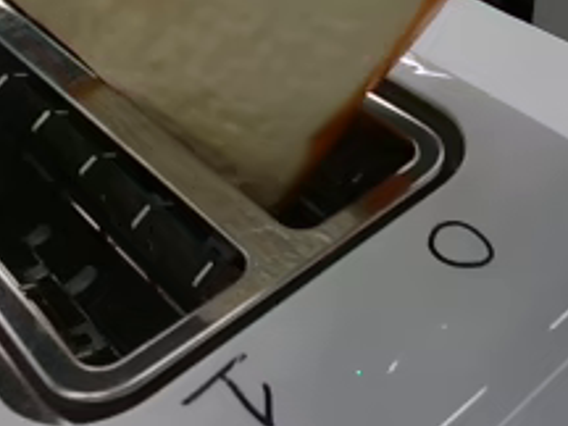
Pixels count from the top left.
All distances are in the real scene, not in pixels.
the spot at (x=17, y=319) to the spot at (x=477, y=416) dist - 3.5 in
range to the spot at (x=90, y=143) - 8.2 in
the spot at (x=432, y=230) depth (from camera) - 6.2 in
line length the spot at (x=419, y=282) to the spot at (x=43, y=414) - 2.8 in
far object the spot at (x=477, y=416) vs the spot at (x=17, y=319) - the spot at (x=17, y=319)
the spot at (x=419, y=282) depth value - 5.8 in
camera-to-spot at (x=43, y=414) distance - 5.5 in
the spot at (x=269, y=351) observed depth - 5.5 in
